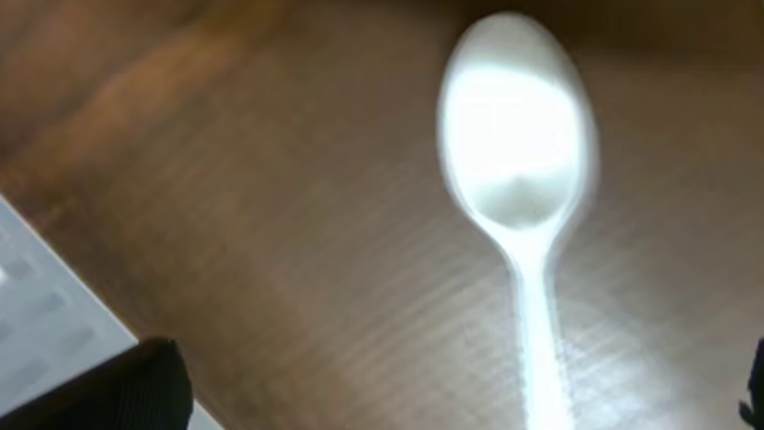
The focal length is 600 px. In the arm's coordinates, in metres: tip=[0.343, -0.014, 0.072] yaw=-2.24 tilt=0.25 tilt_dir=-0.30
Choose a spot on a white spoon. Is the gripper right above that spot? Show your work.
White spoon: pixel (519, 148)
Where the gripper would land: (484, 233)
Gap right in the image ≈ 0.009 m
Gap up in the image ≈ 0.025 m
Image right, in the arm's axes = (cos(yaw), sin(yaw)) = (cos(-2.24), sin(-2.24)) = (-0.620, -0.784)
Image up, in the arm's axes = (-sin(yaw), cos(yaw)) = (0.784, -0.620)
Move = gap right × image right + gap up × image up = 0.009 × (-0.620, -0.784) + 0.025 × (0.784, -0.620) = (0.014, -0.023) m
Target = tip + move = (0.343, -0.014) + (0.014, -0.023) = (0.357, -0.037) m
Distance to move = √(0.014² + (-0.023)²) = 0.027 m
Lined up (within 0.02 m)? 0.027 ≥ 0.02, so no
